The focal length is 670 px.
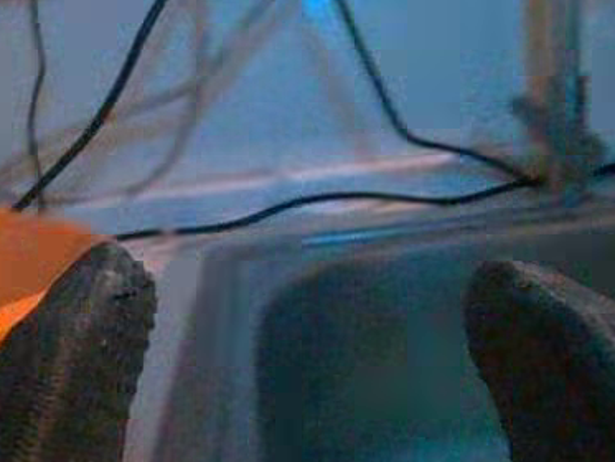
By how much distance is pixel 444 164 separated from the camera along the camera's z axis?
0.540m

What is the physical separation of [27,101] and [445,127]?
0.326 meters

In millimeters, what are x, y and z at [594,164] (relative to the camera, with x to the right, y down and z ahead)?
(193, -45, 466)

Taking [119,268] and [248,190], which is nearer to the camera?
[119,268]

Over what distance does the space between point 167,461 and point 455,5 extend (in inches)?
16.10

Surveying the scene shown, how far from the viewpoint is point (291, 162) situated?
538mm

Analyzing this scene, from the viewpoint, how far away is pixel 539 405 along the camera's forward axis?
83mm

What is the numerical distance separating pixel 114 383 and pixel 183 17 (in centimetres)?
45.2

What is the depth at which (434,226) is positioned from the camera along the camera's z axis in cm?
48.8

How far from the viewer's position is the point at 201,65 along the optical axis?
1.658 ft

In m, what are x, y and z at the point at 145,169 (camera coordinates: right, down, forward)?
(-0.129, -0.049, 0.524)

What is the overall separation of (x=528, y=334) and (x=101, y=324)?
0.176ft

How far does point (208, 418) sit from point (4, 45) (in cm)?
35.9

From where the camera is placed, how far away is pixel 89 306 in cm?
8.0

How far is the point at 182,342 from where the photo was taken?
0.333 m

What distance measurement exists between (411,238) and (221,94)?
0.597 feet

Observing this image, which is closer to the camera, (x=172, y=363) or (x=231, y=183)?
(x=172, y=363)

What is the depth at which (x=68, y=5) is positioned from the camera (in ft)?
1.547

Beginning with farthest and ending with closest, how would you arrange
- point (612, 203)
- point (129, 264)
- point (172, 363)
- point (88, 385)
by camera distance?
point (612, 203) > point (172, 363) > point (129, 264) > point (88, 385)

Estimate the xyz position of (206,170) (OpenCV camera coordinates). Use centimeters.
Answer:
(-8.1, -4.8, 53.2)

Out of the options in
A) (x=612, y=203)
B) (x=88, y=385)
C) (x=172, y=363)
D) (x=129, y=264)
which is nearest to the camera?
(x=88, y=385)

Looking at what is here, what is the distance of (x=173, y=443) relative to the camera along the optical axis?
237 mm

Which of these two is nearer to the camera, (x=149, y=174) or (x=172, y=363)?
(x=172, y=363)
